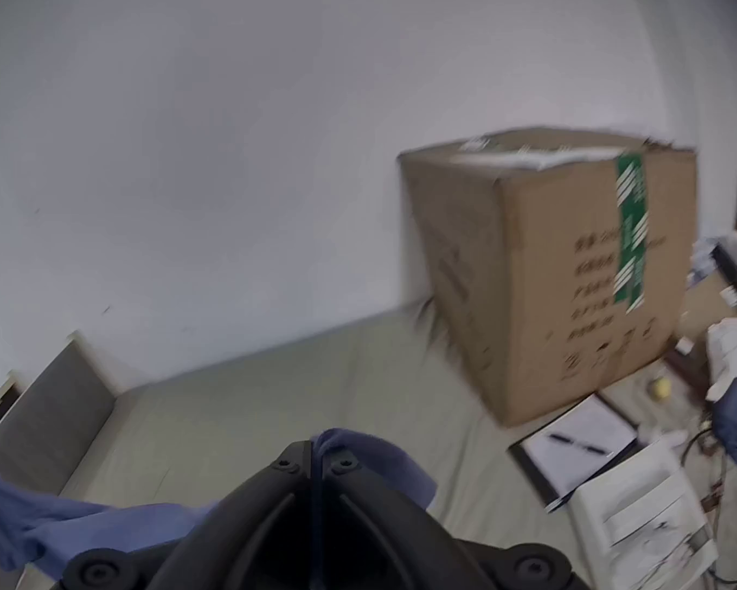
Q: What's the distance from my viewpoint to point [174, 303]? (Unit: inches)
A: 39.5 inches.
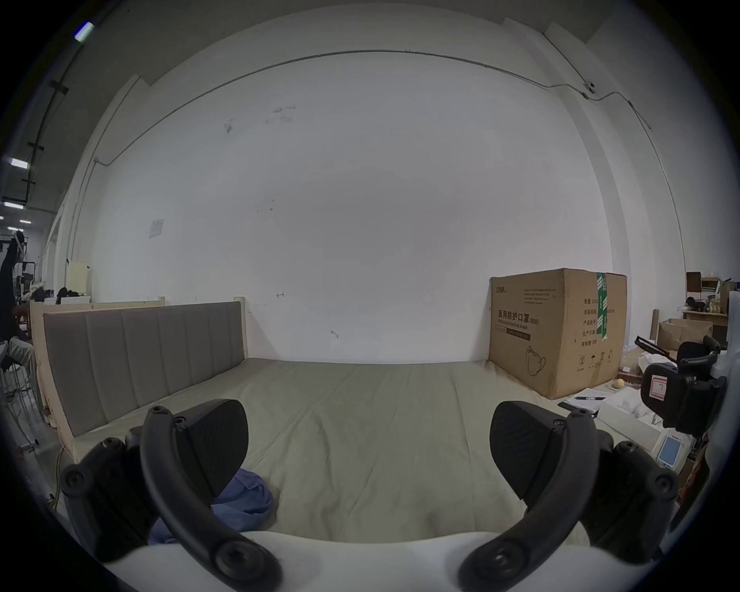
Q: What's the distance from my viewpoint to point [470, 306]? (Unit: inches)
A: 47.2 inches.
